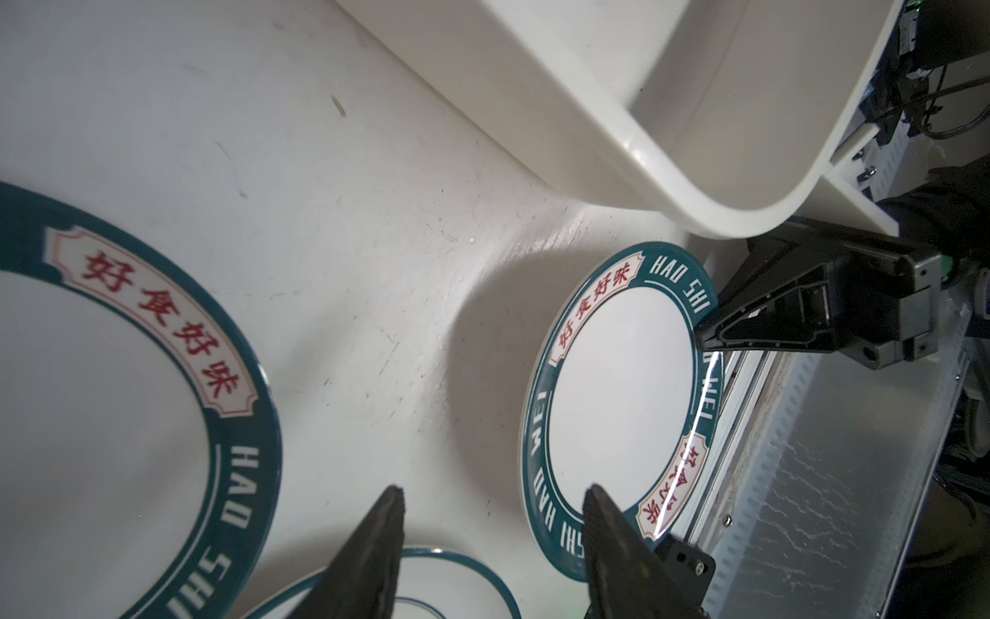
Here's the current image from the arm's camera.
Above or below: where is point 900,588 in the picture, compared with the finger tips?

In the picture, point 900,588 is below the finger tips.

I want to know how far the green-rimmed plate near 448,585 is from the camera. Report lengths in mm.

It's about 184 millimeters away.

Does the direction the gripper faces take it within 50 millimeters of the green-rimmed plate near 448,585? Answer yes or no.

No.

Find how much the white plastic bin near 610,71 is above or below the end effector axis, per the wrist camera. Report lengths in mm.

Shift 108 millimeters up to line up.

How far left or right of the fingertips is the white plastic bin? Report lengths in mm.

Looks like 70 millimeters right.

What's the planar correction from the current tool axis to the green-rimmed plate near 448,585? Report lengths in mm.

Move 22 millimeters left and 120 millimeters down.

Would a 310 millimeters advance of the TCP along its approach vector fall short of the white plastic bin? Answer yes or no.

No.

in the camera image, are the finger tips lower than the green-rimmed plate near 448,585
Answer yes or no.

No.

